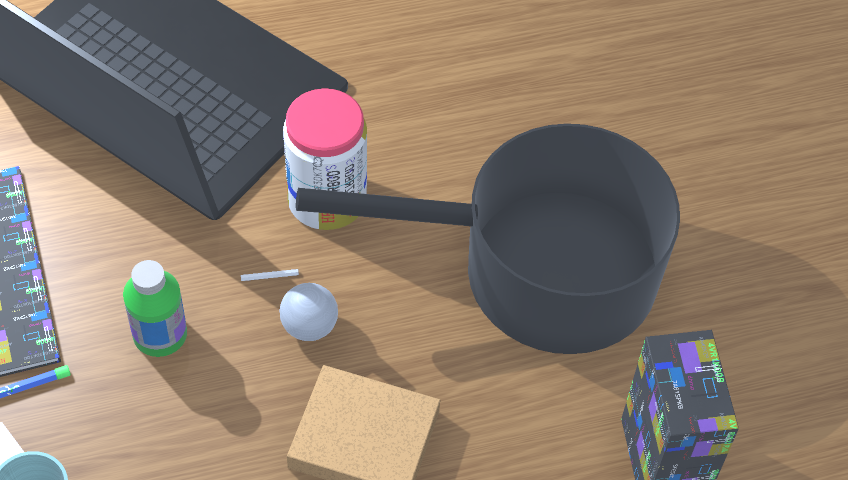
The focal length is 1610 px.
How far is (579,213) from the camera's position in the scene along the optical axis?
1.668 metres

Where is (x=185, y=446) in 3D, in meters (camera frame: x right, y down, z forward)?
(-0.224, 0.194, 1.511)

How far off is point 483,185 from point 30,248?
1.507 ft

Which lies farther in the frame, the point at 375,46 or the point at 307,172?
the point at 375,46

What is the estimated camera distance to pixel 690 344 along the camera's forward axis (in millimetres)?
1406

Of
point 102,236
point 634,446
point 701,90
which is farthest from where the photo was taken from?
point 701,90

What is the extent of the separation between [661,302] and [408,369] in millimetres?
267

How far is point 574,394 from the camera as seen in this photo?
1556 mm

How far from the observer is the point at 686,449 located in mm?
1384

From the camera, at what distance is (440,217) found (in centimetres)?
152.5

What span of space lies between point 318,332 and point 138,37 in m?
0.437

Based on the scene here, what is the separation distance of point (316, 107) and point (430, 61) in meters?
0.254

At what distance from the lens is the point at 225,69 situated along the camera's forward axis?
174.7 centimetres

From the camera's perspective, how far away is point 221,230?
64.81 inches

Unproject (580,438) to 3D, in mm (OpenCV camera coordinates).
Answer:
(149, 189, 1530)

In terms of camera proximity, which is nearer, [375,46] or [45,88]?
[45,88]

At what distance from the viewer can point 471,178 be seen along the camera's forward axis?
169.3 centimetres
